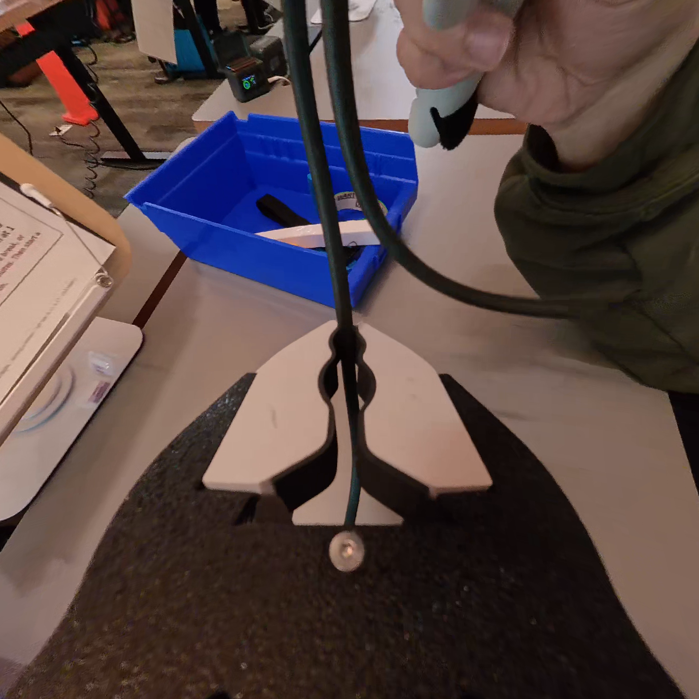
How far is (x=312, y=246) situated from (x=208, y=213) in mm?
194

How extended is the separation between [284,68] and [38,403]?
2.638ft

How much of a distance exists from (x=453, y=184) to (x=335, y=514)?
0.48 m

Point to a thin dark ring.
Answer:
(332, 212)

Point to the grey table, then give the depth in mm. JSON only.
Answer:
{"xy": [492, 382], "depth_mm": 298}

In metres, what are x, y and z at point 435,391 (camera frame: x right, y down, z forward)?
(0.026, 0.013, 0.087)

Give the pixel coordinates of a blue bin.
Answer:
(212, 223)

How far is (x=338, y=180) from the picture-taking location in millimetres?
430

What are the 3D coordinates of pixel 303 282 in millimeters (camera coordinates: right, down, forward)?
(-52, -76, 333)

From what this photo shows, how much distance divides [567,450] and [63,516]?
470 millimetres

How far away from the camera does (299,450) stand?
70 millimetres

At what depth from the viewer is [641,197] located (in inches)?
6.11

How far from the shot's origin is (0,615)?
24.4 centimetres

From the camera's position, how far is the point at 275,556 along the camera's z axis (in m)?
0.05

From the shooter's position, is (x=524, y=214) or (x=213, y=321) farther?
(x=213, y=321)

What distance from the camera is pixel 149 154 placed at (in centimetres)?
198.6

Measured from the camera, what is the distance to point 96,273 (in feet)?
0.91

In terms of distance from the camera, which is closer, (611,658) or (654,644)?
(611,658)

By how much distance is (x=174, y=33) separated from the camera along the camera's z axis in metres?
2.34

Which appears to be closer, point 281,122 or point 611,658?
point 611,658

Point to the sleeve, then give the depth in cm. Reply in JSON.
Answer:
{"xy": [605, 264], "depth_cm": 19.7}
